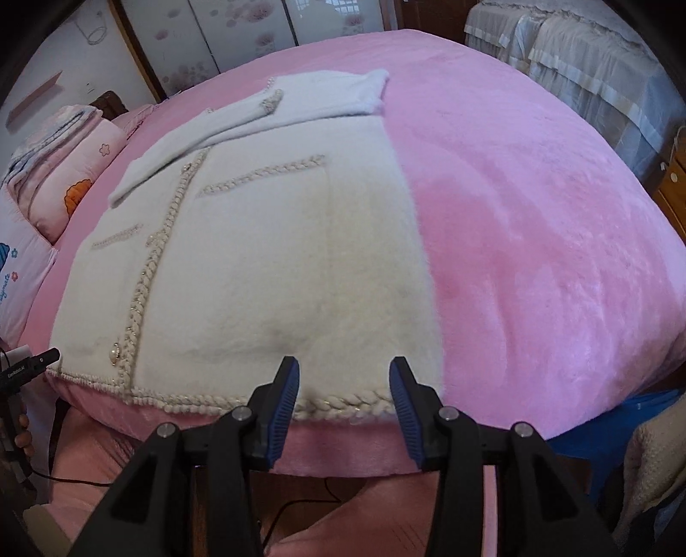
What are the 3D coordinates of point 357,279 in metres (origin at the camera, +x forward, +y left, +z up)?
(0.163, -0.008, 0.009)

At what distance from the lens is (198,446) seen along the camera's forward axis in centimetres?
6.3

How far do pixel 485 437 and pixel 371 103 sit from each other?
363 millimetres

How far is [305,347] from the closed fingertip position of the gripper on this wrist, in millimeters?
31

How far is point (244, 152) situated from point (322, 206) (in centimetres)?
17.6

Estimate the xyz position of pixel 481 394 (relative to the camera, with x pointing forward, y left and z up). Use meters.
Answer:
(0.123, -0.075, -0.055)

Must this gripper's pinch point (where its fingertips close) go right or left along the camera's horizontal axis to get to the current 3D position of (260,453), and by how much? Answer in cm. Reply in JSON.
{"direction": "left", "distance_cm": 2.5}

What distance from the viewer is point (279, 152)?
261mm

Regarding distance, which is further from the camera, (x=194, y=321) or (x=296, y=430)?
(x=194, y=321)

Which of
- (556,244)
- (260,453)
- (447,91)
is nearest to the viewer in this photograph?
(260,453)

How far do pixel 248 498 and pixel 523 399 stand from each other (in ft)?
0.469

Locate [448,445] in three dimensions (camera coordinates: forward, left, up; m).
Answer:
(0.063, -0.030, -0.044)

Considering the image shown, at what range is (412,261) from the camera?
16.3 centimetres

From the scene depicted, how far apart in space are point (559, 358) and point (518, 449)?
0.102 meters

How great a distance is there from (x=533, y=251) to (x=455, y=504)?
176mm

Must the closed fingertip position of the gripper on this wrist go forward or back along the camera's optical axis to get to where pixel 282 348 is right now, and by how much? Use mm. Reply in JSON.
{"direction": "forward", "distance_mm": 21}

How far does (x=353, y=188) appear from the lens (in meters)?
0.206

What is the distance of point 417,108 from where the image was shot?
268mm

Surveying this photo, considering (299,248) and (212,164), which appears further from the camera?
(212,164)

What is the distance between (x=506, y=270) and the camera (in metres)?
0.151

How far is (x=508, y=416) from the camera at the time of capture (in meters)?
0.113

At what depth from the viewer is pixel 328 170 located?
0.738ft

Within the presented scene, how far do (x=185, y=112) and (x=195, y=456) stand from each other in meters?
1.003

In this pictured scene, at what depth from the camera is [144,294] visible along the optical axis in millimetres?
201

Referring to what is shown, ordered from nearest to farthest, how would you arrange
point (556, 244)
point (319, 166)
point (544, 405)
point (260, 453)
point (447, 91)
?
point (260, 453)
point (544, 405)
point (556, 244)
point (319, 166)
point (447, 91)

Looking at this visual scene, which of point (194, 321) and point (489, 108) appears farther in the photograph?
point (489, 108)

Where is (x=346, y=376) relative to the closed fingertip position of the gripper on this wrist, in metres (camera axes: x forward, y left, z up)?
(0.008, 0.000, -0.008)
